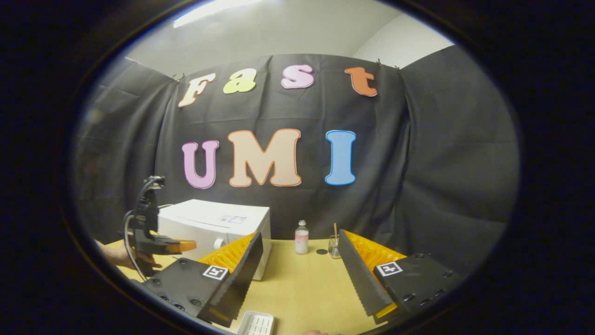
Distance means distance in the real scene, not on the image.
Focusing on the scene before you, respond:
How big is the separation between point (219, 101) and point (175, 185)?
2.126 ft

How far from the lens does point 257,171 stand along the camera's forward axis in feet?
2.385

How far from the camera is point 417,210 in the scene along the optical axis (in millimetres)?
586

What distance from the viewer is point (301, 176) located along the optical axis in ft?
2.409

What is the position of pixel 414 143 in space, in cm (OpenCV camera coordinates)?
(66.0, -17.7, 64.1)

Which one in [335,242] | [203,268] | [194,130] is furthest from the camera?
[194,130]

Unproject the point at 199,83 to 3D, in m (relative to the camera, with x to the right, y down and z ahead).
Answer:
(-0.706, -0.704, 0.692)

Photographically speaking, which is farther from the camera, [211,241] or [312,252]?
[312,252]

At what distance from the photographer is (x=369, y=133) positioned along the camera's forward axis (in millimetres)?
725

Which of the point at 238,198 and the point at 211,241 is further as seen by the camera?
the point at 238,198

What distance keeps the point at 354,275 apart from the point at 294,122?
744mm

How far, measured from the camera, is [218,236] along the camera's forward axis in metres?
0.352

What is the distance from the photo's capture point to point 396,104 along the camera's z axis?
0.674 m

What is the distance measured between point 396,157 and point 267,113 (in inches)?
30.53

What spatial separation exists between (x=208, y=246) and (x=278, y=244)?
411 mm

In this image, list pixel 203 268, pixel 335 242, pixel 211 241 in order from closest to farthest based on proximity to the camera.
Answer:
1. pixel 203 268
2. pixel 211 241
3. pixel 335 242

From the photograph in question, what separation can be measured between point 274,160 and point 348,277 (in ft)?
2.258

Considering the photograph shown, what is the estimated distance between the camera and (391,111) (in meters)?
0.687

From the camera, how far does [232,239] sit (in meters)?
0.354

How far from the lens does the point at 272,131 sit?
2.373ft

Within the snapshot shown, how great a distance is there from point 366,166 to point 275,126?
1.747ft

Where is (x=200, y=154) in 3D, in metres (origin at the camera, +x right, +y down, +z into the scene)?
(-0.551, -0.104, 0.701)

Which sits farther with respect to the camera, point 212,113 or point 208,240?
point 212,113
